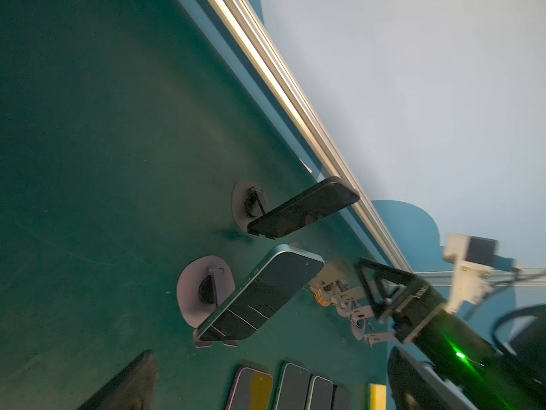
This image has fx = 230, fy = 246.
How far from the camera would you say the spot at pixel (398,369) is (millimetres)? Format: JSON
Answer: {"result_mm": 81}
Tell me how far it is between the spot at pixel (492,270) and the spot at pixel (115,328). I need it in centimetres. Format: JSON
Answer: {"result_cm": 39.0}
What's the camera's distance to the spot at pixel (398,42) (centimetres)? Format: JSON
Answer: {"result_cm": 33.2}
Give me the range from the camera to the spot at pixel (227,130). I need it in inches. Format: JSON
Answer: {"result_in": 14.5}
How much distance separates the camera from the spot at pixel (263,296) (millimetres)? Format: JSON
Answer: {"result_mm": 219}
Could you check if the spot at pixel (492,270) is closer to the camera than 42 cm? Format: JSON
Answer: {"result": true}
